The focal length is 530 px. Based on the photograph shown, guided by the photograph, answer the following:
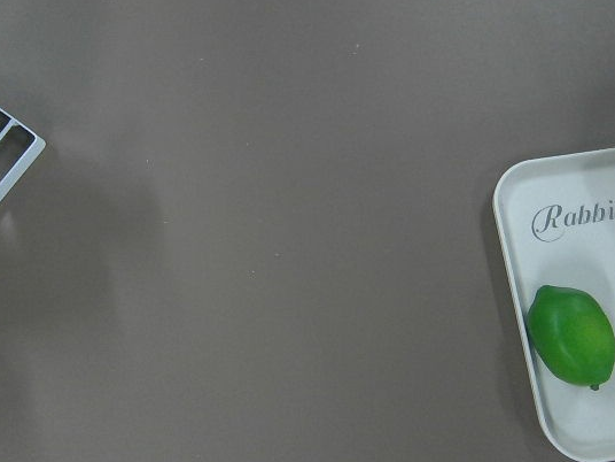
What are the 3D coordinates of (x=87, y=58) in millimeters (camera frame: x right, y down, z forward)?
(-180, -141, 436)

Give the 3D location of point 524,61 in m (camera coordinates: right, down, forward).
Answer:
(0.177, -0.138, 0.438)

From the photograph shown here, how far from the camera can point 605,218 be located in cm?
41.1

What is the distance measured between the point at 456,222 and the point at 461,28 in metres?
0.164

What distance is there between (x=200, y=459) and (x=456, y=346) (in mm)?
203

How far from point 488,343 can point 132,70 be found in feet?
1.151

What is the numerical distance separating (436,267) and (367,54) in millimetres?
181

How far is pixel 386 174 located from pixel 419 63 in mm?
98

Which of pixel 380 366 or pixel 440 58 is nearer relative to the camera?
pixel 380 366

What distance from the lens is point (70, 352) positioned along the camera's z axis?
393mm

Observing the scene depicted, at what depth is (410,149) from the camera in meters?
0.423

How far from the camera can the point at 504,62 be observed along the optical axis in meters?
0.438

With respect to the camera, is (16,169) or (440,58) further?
(440,58)

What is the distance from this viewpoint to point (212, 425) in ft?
1.258

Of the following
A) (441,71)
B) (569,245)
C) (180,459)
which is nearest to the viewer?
(180,459)

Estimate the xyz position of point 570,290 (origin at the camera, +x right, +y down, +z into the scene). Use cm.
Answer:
(18.0, 4.1, 36.7)

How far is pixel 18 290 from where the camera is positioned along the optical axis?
40.1 centimetres

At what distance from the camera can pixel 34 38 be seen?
1.442ft

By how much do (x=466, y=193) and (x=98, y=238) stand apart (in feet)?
0.940

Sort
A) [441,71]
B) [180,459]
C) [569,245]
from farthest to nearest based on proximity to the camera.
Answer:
[441,71] > [569,245] > [180,459]

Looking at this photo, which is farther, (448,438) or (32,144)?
(32,144)

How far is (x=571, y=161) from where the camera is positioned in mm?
416

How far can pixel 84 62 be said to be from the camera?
0.436 metres
